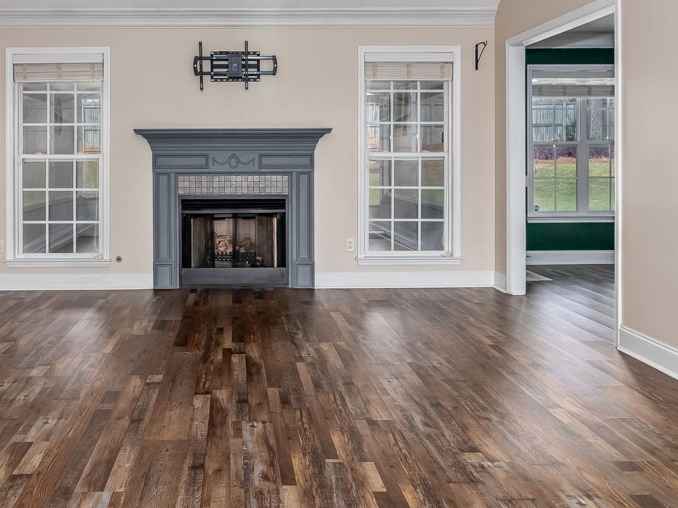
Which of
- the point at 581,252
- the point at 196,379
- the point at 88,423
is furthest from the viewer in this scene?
the point at 581,252

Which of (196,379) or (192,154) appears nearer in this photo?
(196,379)

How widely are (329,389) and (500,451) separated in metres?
0.93

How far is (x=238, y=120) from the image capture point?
5750 millimetres

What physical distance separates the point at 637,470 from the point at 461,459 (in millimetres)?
645

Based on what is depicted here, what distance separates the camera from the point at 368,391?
3.44m

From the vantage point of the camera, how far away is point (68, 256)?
5.64 meters

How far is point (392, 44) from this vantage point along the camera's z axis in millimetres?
5908

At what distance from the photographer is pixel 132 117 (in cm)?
556

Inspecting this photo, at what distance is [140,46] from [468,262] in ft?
12.2

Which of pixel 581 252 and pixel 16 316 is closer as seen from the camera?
pixel 16 316

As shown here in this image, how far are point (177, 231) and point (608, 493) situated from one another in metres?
4.16

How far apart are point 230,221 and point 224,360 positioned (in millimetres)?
2393

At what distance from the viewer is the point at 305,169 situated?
588cm

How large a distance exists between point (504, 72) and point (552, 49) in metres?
2.16

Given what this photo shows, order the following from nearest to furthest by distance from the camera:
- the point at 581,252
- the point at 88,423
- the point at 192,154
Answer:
the point at 88,423 → the point at 192,154 → the point at 581,252

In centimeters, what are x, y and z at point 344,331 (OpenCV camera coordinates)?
(0, 52, 460)

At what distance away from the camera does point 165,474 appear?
244 cm

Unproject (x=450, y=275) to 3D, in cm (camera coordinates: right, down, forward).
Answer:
(99, 16, 629)

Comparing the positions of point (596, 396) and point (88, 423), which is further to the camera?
point (596, 396)

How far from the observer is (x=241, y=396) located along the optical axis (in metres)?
3.27

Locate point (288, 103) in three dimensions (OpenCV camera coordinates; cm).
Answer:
(-49, -143, 581)

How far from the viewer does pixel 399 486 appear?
248 centimetres
